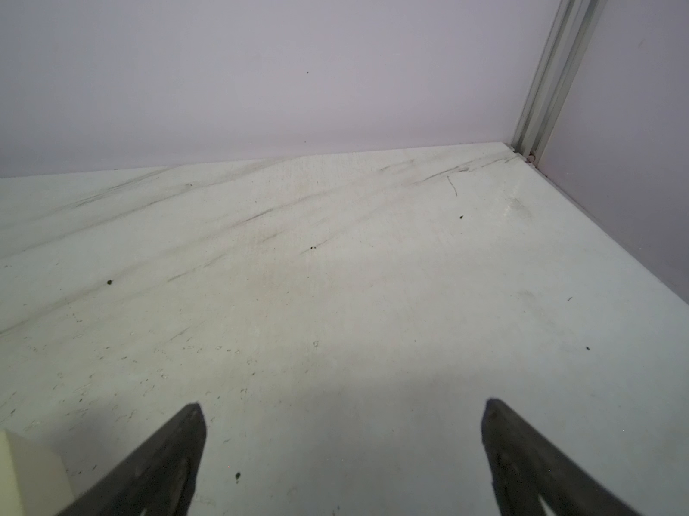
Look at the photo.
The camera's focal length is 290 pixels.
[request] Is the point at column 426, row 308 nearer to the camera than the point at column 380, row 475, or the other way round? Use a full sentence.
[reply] Looking at the point at column 380, row 475 and the point at column 426, row 308, the camera sits closer to the point at column 380, row 475.
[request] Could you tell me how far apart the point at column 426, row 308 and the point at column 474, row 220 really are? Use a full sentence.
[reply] distance from the point at column 426, row 308 to the point at column 474, row 220 is roughly 0.12m
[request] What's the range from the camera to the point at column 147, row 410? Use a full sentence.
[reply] The point at column 147, row 410 appears at a camera distance of 0.16m.
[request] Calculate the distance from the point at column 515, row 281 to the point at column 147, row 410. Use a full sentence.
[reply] The real-world distance between the point at column 515, row 281 and the point at column 147, row 410 is approximately 0.26m.
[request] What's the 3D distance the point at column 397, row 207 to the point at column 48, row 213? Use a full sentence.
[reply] distance from the point at column 397, row 207 to the point at column 48, row 213 is roughly 0.36m
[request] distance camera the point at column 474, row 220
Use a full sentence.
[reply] The depth of the point at column 474, row 220 is 0.28m.
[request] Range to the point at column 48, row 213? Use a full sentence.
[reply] The point at column 48, row 213 lies at roughly 0.29m from the camera.
